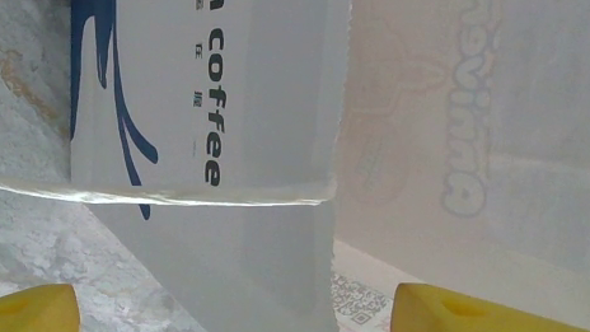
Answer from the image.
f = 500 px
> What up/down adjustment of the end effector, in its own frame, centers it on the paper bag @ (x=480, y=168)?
down: 36 millimetres
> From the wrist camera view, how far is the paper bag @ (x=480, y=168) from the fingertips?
160 millimetres
